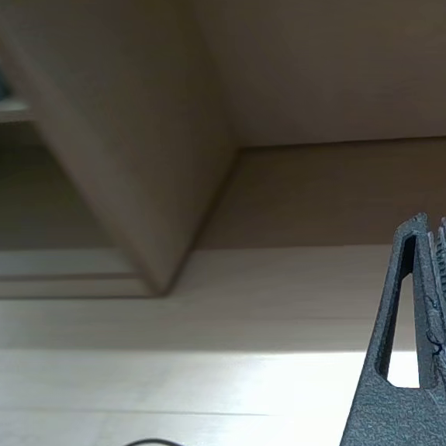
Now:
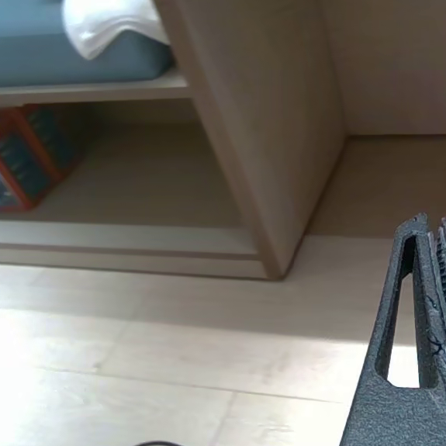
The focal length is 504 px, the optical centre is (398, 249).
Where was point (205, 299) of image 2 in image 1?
[86, 321]
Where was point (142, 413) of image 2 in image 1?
[10, 443]
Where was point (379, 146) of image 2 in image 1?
[271, 157]
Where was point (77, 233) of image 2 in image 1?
out of view
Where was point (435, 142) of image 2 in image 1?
[325, 150]
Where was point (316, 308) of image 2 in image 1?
[197, 322]
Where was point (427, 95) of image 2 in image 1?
[312, 105]
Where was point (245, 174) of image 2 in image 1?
[105, 193]
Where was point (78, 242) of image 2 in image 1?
out of view
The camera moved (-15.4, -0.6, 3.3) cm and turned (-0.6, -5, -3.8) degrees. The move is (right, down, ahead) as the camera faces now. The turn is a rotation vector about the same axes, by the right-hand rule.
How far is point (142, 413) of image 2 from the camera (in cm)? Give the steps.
In image 1: (10, 443)
Lens distortion: too large to triangulate
Depth ≈ 85.2 cm
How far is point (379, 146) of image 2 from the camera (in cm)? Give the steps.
In image 1: (271, 157)
Lens distortion: small
With the camera's turn undone = (271, 157) rotated by (0.6, 5, 3.8) degrees = (323, 147)
Parallax in x = 323 − 379 = -56 px
Pixels from centre = 323 − 398 = -75 px
Depth = (focal length × move right − pixels from centre × move ahead) ÷ parallax = (504 × (-15.4) − (-75) × 3.3) ÷ (-56) = (-7761.6 − (-247.5)) ÷ (-56) = -7514.1 ÷ (-56) = 134.2 cm
